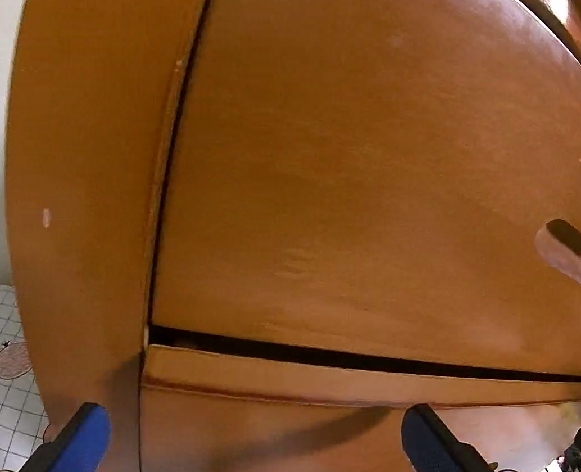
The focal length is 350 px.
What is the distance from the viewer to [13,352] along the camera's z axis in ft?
1.10

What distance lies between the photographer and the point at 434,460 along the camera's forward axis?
81mm

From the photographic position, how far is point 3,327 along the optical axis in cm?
36.1

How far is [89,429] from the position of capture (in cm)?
8.3

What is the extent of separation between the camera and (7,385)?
0.941 ft

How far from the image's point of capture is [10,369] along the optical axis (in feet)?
1.01

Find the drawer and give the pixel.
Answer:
(284, 461)
